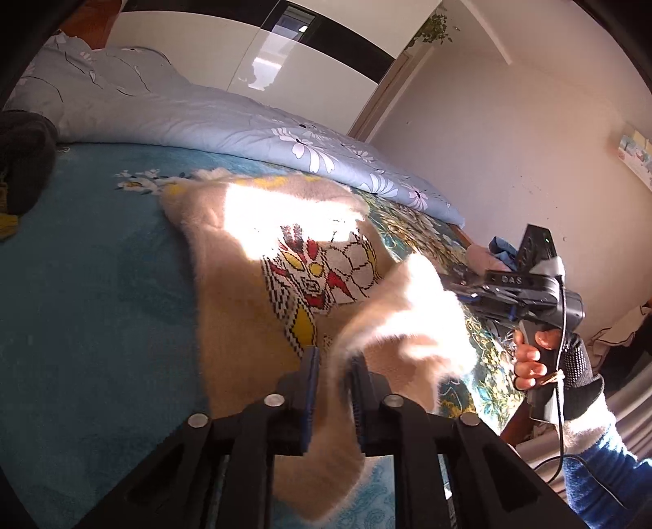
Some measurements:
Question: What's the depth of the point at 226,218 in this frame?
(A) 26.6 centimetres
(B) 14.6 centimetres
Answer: (A) 26.6 centimetres

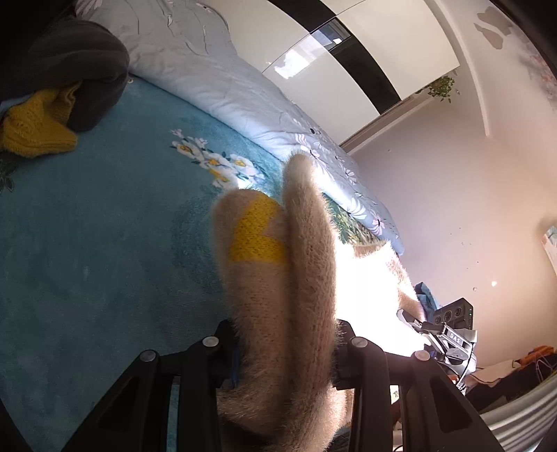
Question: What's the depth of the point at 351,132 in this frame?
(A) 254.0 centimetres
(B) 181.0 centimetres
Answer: (B) 181.0 centimetres

